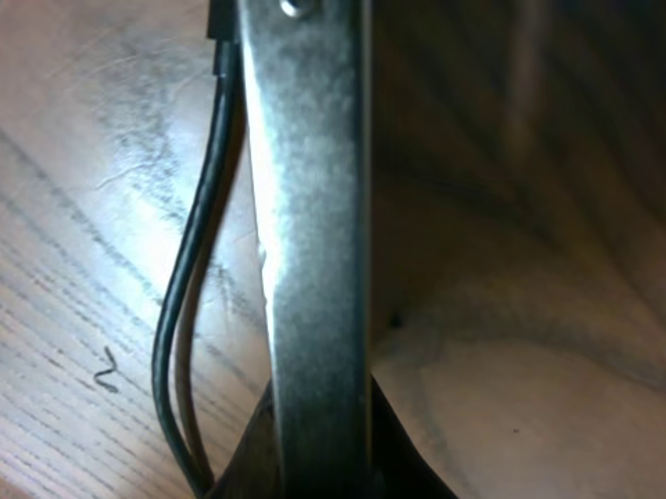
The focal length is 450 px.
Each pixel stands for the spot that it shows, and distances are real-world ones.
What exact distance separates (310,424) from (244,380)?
0.241ft

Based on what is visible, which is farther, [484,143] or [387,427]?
[484,143]

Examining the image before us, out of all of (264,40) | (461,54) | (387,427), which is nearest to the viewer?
(264,40)

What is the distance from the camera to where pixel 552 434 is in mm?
134

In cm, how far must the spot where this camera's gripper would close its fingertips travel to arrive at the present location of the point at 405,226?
4.9

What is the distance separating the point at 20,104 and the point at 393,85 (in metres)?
0.09

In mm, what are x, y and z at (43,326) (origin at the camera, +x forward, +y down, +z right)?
(125, 22, -84)

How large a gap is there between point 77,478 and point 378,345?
11.5cm

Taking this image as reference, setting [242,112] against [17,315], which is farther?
[17,315]

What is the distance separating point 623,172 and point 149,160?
11.1cm

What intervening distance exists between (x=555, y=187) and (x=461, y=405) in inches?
2.58

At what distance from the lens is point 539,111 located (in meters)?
0.10

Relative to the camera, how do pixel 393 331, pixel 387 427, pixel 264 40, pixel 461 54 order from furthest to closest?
1. pixel 393 331
2. pixel 461 54
3. pixel 387 427
4. pixel 264 40

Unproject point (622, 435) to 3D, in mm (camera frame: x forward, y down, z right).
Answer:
(134, 54, 83)

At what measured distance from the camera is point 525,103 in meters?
0.10

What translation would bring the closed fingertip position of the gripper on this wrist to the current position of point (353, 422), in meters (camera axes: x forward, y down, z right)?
(-0.032, -0.010, 0.008)

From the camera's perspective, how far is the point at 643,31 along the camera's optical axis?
0.311 feet

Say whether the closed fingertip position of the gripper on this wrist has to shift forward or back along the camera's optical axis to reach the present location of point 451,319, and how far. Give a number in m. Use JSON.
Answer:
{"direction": "forward", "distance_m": 0.026}

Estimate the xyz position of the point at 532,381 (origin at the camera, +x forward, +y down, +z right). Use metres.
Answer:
(0.127, 0.037, 0.055)

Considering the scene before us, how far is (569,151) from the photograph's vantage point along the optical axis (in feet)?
0.34

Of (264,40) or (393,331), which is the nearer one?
(264,40)

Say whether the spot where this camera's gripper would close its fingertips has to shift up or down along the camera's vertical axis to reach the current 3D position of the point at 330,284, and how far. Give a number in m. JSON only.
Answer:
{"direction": "up", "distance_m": 0.030}

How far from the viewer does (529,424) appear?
0.436 ft

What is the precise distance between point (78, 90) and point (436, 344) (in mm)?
110

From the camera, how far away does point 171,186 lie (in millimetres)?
109

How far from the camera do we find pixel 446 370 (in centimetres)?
12.7

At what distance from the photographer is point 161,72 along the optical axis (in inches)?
3.92
